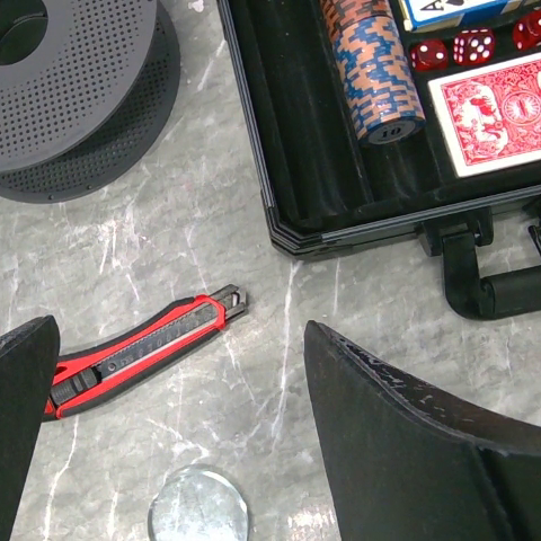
- Which way to the grey spool at [26, 85] from the tool tip, left or right?
- Left.
- The red dice at [473, 42] is how far from the camera? No need to be exact.
- 30 centimeters.
- How much lateral travel brings the tool tip in line with the red dice at [473, 42]? No need to be exact.
- Right: 17 centimeters.
- Say the depth of the grey spool at [26, 85]. No need to be exact.
- 30 centimeters.
- left shift needed to align gripper with the red utility knife at [96, 372]? Yes or no?
- Yes.
